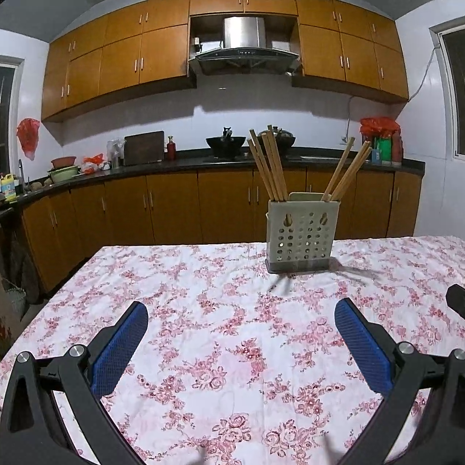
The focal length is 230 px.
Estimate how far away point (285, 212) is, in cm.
37.8
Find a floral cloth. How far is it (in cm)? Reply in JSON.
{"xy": [241, 371], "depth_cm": 22.7}
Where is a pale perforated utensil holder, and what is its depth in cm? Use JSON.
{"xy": [300, 225], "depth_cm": 39.1}
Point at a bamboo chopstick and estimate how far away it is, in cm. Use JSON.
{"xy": [269, 183], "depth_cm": 35.0}
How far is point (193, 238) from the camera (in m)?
1.648
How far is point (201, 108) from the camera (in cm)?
178.3
